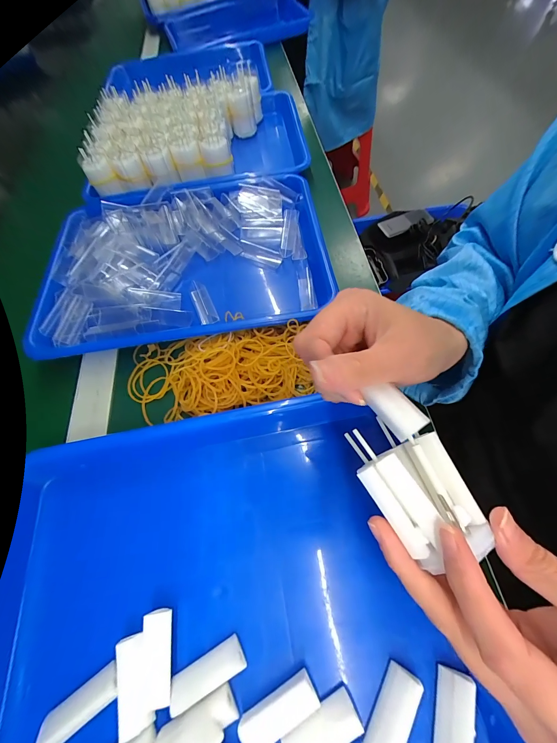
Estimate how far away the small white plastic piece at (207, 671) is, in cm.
18.4
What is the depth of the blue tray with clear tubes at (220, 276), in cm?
35.9
